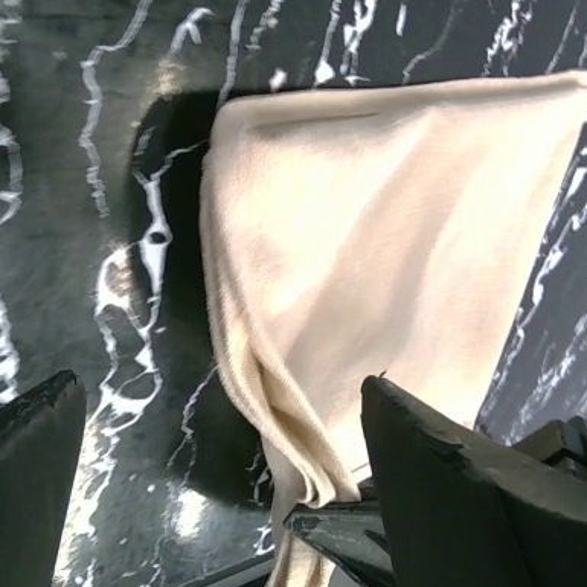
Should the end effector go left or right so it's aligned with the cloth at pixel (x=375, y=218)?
Right.
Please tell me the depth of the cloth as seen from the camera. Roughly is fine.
Somewhere near 26 cm.
